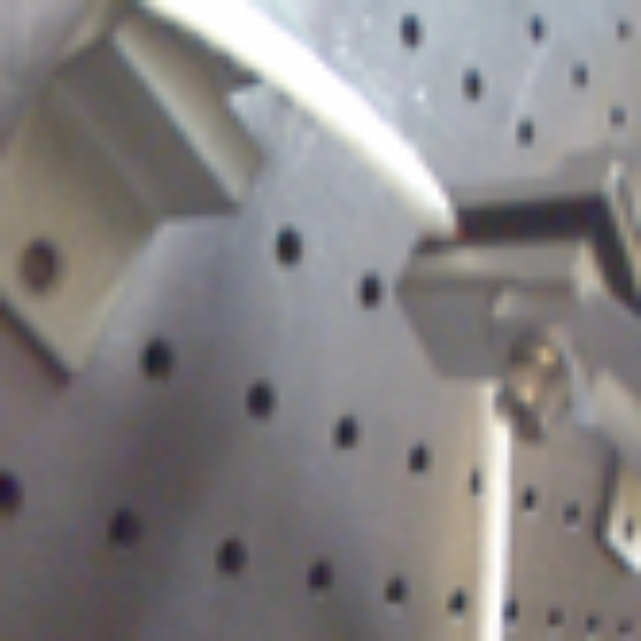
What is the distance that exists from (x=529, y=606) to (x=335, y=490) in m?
0.084

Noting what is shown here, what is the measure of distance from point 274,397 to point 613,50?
15.9 cm

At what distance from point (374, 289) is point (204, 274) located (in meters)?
0.048

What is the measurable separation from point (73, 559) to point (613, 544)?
18.3cm

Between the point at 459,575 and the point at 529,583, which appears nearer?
the point at 459,575

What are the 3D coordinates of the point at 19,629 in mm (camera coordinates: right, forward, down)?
(-51, 129, 40)

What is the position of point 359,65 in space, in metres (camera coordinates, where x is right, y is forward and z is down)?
(0.009, 0.177, -0.042)

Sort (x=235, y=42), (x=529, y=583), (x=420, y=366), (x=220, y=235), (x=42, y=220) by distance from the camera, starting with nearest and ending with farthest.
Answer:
(x=235, y=42) → (x=42, y=220) → (x=220, y=235) → (x=420, y=366) → (x=529, y=583)

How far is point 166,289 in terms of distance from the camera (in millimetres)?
147

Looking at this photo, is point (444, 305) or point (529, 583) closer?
point (444, 305)

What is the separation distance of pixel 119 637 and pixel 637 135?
21.0 centimetres

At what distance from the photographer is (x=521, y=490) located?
22.1 centimetres

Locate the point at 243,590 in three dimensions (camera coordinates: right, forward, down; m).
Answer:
(-0.015, 0.160, 0.041)

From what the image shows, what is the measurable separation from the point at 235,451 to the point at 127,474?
0.078ft

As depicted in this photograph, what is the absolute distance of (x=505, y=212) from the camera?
127 millimetres

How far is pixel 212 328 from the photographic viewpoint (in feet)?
0.503

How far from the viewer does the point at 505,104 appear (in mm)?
212

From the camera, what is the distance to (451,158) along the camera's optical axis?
0.649 ft

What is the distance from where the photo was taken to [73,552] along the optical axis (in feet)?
0.445

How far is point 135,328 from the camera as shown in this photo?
143 mm

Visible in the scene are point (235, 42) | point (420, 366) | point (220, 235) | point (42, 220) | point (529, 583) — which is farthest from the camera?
point (529, 583)

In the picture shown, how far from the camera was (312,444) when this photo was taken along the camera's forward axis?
17.0 centimetres

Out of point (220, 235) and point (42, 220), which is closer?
point (42, 220)
